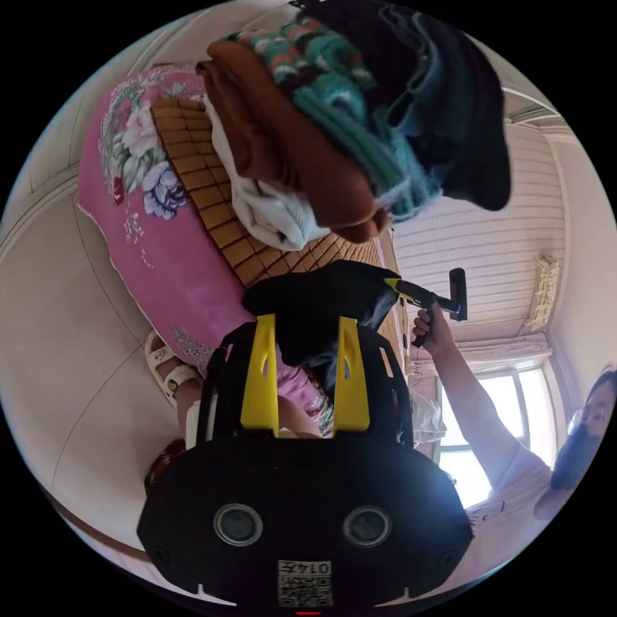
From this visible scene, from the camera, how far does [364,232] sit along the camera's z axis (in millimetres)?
117

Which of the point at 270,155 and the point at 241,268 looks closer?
the point at 270,155

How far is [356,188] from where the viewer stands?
102mm

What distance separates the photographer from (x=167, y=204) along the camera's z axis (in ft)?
0.498

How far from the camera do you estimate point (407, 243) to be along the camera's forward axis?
2091mm

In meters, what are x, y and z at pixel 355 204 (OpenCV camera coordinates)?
(0.030, -0.074, 0.106)

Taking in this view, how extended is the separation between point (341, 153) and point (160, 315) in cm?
36.4

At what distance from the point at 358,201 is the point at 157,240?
23.1 centimetres

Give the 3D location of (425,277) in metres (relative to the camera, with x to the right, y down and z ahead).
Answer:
(1.645, -0.547, 2.266)

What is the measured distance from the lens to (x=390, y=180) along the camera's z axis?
0.092 m

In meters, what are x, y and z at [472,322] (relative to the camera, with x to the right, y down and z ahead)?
(2.676, 0.112, 2.275)

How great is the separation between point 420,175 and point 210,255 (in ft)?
0.866

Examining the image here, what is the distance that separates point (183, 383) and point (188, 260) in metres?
0.556

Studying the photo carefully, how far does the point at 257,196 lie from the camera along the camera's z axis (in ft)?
0.547

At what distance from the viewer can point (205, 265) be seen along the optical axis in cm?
19.5

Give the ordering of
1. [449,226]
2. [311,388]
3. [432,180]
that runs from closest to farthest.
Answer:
[432,180]
[311,388]
[449,226]

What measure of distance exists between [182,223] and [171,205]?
0.095 ft

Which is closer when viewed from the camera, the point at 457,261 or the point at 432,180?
the point at 432,180

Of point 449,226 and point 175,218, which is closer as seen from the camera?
point 175,218

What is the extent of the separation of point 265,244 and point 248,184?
102 millimetres

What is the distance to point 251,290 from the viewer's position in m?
0.218

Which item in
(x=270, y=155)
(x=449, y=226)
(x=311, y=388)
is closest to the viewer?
(x=270, y=155)

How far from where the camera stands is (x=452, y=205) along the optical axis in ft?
5.037
